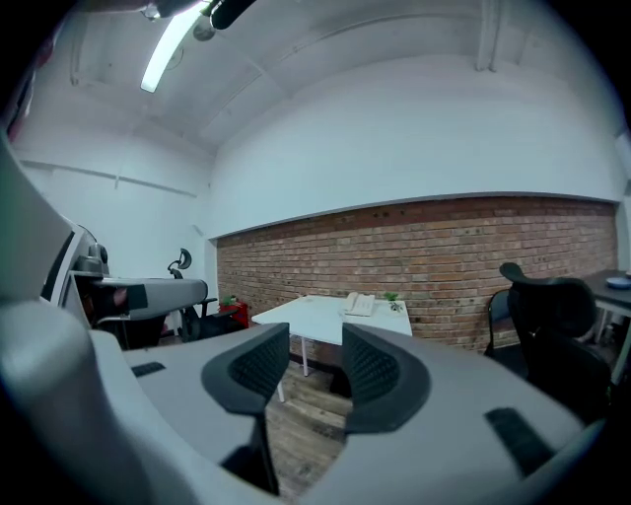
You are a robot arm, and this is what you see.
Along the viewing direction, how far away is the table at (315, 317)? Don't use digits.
seventy-seven centimetres
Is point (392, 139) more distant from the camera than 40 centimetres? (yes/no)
yes
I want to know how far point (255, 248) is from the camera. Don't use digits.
one hundred sixty-three centimetres
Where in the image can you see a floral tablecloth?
floral tablecloth not found
